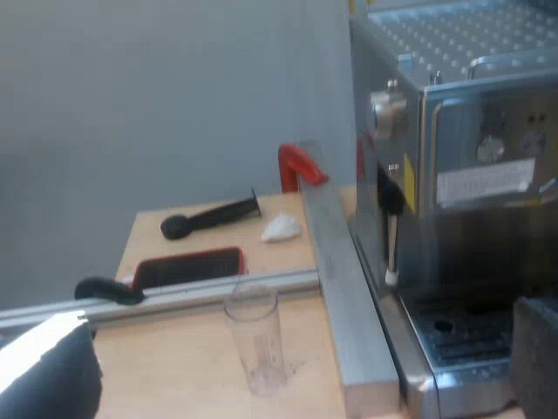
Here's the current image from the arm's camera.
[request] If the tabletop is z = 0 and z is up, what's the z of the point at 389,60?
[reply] Its height is 0.313m.
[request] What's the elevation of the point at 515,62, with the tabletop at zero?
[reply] It's 0.317m up.
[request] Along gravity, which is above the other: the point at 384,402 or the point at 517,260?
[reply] The point at 517,260 is higher.
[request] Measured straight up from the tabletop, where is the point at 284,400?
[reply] Its height is 0.000m.
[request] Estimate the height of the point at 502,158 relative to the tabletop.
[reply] It's 0.261m up.
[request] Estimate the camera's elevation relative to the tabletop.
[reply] The camera is at 0.432m.
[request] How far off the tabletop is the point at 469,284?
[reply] Its height is 0.055m.
